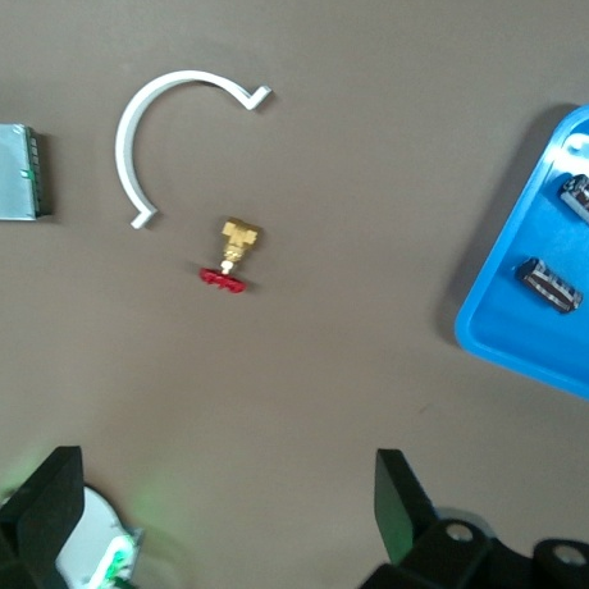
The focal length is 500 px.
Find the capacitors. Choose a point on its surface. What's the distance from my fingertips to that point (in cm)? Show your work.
Where the fingertips would meet: at (229, 474), depth ~ 16.4 cm
Capacitors: at (552, 286), depth ~ 48.8 cm
Ahead = object depth - fingertip depth = 48.8 - 16.4 = 32.4 cm
Right of the fingertips ~ 30.0 cm
Down from the fingertips ~ -6.3 cm
Distance = sqrt(ahead**2 + right**2 + down**2) = sqrt(32.4**2 + 30.0**2 + (-6.3)**2) = 44.6 cm
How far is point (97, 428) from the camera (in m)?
0.638
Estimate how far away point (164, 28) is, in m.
0.494
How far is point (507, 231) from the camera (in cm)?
47.8
